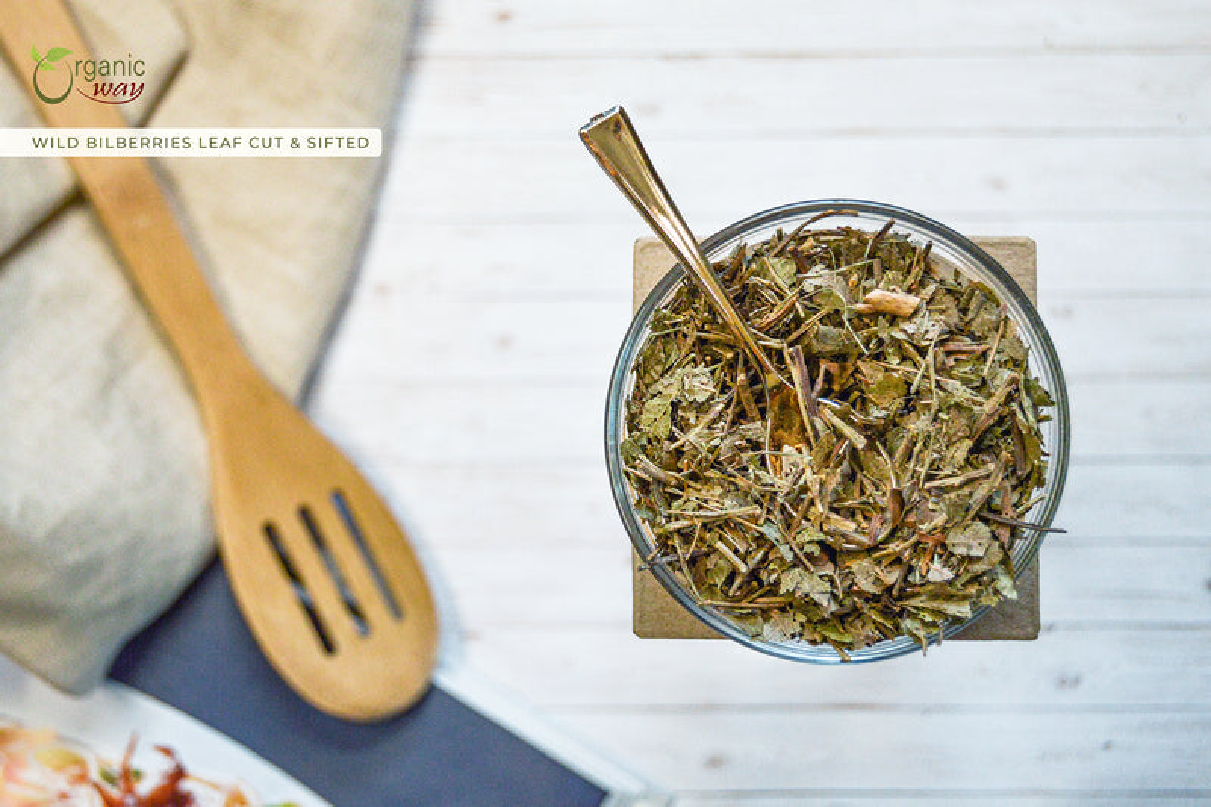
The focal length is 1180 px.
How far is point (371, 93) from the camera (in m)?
0.377
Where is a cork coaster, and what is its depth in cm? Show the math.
Pixel: (689, 627)
Opposite edges: (631, 570), (1034, 300)
Span in pixels = √((1034 - 631)² + (570 - 300)²) = 485 px
Physical span ≈ 13.0 cm
Distance from the camera = focal length · physical span / span in pixels = 1180 · 13.0 / 485 = 31.6 cm
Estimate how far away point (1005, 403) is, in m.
0.275
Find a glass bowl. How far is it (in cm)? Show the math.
Pixel: (946, 255)
Opposite edges: (638, 545), (1014, 282)
Span in pixels = √((1014 - 638)² + (545 - 282)²) = 459 px
Physical span ≈ 11.2 cm
Distance from the camera = focal length · physical span / span in pixels = 1180 · 11.2 / 459 = 28.8 cm
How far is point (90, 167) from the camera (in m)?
0.360
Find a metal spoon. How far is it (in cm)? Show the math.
Pixel: (689, 255)
Opposite edges: (598, 115), (804, 439)
Span in pixels = √((804 - 598)² + (439 - 115)²) = 384 px
Physical span ≈ 9.0 cm
Distance from the camera = focal length · physical span / span in pixels = 1180 · 9.0 / 384 = 27.7 cm
